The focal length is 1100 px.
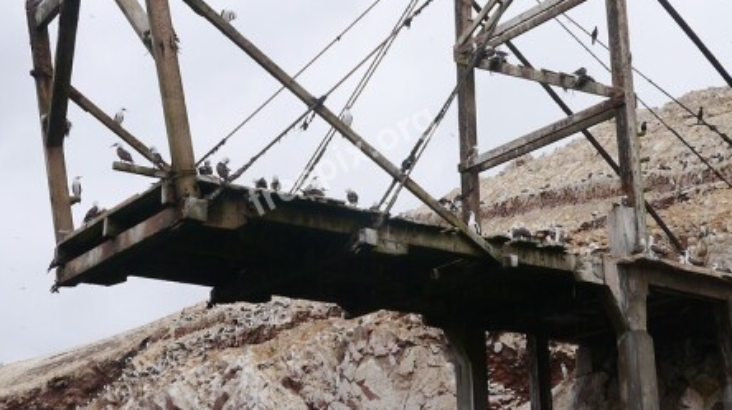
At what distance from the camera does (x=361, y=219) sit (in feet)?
42.2

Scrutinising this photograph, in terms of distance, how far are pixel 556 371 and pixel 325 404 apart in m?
5.12

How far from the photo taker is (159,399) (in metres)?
27.7

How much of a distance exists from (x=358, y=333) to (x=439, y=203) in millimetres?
11288

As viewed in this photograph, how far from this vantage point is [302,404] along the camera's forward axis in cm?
2410

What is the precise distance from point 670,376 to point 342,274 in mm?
7044

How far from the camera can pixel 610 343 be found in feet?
62.2

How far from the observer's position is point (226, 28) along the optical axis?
12.2 metres

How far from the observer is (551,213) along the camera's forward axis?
3575 centimetres

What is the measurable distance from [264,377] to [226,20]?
572 inches

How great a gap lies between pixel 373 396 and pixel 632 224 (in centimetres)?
890

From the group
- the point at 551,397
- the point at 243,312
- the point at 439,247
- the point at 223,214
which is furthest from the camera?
the point at 243,312

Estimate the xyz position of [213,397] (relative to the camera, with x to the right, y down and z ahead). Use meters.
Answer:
(-3.60, 4.56, 26.01)

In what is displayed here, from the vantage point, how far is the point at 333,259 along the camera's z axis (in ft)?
43.4

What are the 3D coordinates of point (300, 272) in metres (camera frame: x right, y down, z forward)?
(-0.81, 0.84, 13.62)

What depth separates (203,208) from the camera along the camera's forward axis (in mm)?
11206

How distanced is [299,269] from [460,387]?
5229 mm

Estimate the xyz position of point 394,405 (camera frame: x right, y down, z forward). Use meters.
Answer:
(0.59, 4.13, 22.55)

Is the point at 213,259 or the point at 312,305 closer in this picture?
the point at 213,259

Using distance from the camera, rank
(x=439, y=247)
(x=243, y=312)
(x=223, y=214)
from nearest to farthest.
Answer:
1. (x=223, y=214)
2. (x=439, y=247)
3. (x=243, y=312)

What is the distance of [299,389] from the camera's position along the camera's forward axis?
24603 mm

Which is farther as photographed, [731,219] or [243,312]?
[243,312]

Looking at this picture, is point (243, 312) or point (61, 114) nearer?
point (61, 114)
